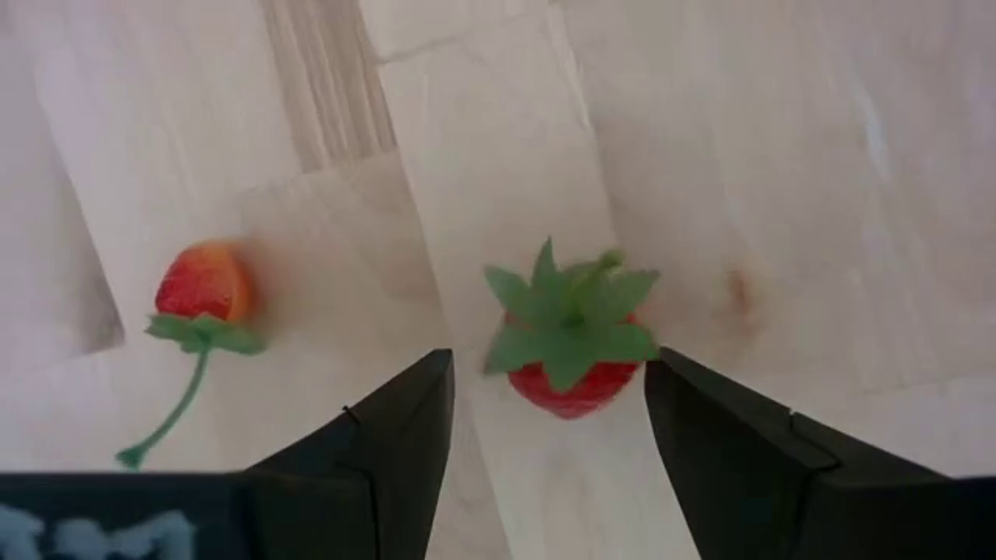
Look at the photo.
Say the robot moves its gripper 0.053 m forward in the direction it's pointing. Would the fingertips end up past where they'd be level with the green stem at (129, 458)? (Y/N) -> Y
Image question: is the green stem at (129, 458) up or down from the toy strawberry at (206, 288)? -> down
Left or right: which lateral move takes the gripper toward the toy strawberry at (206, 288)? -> left
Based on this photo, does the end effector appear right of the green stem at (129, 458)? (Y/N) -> Y
